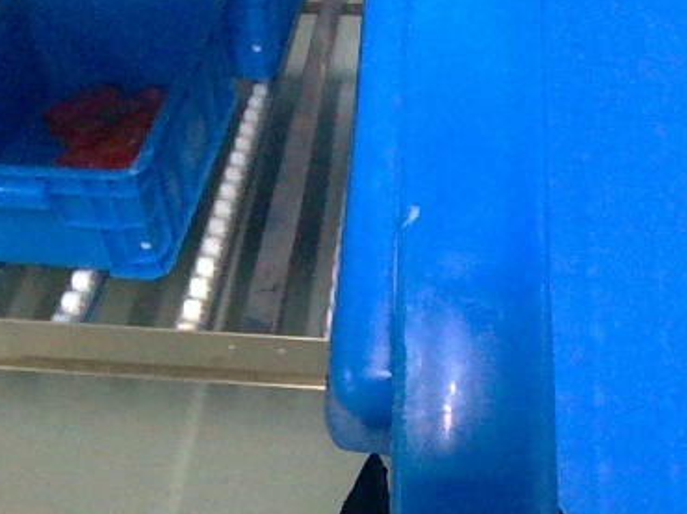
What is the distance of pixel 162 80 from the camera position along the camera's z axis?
117.6 cm

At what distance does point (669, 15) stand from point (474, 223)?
24.5 cm

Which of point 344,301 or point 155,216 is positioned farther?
point 155,216

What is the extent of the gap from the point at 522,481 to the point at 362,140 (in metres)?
0.042

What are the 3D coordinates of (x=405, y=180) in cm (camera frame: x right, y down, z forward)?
(0.6, -0.7, 7.3)

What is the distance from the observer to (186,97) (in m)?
0.956

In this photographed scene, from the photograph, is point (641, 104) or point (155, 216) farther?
point (155, 216)

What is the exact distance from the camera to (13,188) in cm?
84.0

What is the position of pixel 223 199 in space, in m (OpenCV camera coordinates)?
(-0.163, -0.078, 1.036)

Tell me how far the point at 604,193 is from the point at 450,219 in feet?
0.656

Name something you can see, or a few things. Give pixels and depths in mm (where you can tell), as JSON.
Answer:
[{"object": "roller shelf", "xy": [34, 336]}, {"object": "smaller blue box", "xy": [52, 180], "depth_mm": 835}]

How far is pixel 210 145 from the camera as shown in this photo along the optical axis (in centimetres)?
106.7

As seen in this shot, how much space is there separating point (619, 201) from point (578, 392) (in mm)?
68

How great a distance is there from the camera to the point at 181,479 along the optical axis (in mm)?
1063

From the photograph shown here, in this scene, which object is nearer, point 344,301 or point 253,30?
point 344,301

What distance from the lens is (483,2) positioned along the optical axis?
0.081m

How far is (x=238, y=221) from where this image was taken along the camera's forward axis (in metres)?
1.037

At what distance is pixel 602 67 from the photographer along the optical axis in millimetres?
274
